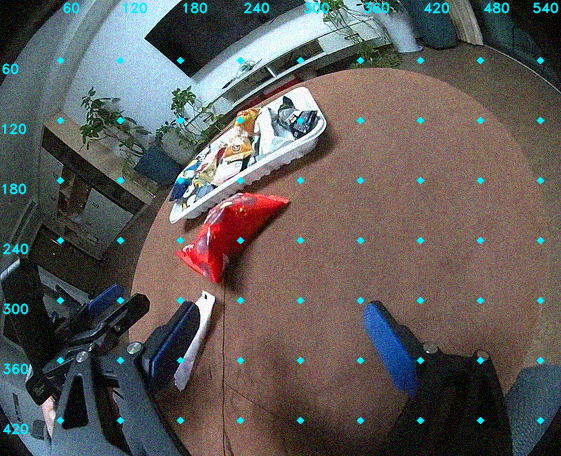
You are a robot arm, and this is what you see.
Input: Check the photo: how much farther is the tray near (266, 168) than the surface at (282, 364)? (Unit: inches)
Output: Around 5 in deeper.
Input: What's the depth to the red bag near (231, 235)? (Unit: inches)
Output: Roughly 8 in.
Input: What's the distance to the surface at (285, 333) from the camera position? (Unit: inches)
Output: Depth: 6 in.
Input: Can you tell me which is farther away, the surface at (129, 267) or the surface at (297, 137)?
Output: The surface at (129, 267) is the farther one.
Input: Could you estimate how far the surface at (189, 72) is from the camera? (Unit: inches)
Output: It's about 62 in away.
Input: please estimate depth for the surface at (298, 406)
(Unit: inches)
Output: Estimated at 5 in.
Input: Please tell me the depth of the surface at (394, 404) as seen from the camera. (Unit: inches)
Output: Roughly 3 in.
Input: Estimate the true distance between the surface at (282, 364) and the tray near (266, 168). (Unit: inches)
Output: About 9 in apart.
